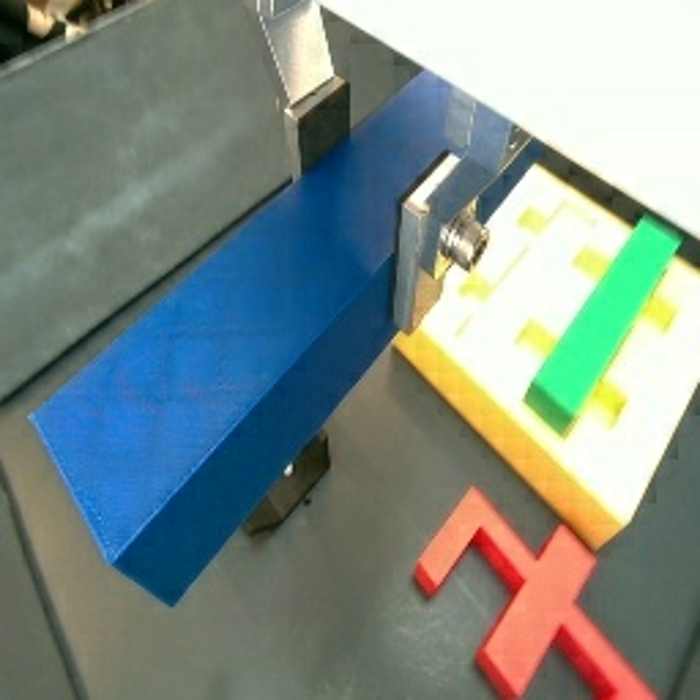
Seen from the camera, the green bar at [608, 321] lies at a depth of 36 centimetres.
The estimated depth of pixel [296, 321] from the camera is 11 centimetres.
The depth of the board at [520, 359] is 37 centimetres.
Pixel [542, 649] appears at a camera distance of 30 centimetres.
